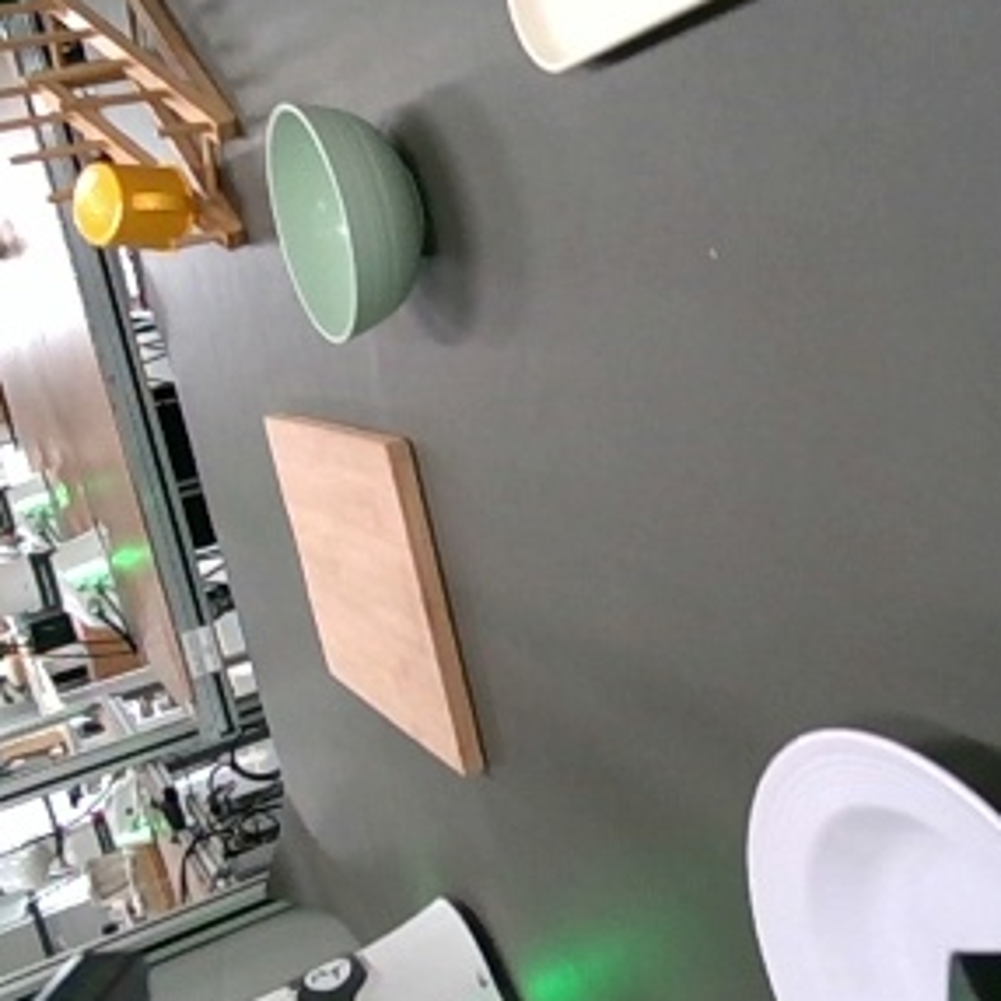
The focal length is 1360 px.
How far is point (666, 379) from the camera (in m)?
0.57
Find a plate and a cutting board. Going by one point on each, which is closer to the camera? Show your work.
Plate: pixel (887, 866), depth ≈ 50.4 cm
Cutting board: pixel (348, 481), depth ≈ 98.8 cm
Compare the depths: 50.4 < 98.8
Closer: plate
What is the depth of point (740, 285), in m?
0.51
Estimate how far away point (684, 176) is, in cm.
51.9
